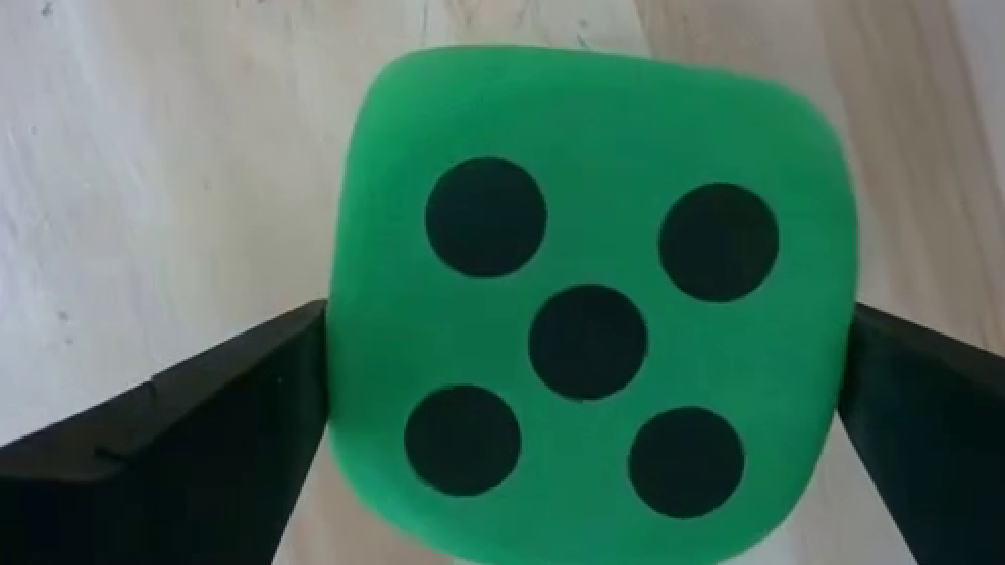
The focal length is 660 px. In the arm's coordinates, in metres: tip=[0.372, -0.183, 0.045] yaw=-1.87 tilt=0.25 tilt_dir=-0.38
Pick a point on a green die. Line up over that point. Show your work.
Green die: pixel (596, 272)
Going straight down, the gripper lands at: (584, 323)
Offset right in the image ≈ 0.001 m
Offset up in the image ≈ 0.012 m
Image right, in the arm's axes = (cos(yaw), sin(yaw)) = (cos(-1.87), sin(-1.87)) = (-0.295, -0.956)
Image up, in the arm's axes = (-sin(yaw), cos(yaw)) = (0.956, -0.295)
Move = offset right * image right + offset up * image up = 0.001 * (-0.295, -0.956) + 0.012 * (0.956, -0.295) = (0.011, -0.004) m
New position = tip + move = (0.372, -0.183) + (0.011, -0.004) = (0.383, -0.187) m
Length of the move = sqrt(0.011^2 + (-0.004)^2) = 0.012 m
Lined up before moving (within 0.02 m)? 0.012 < 0.02, so yes
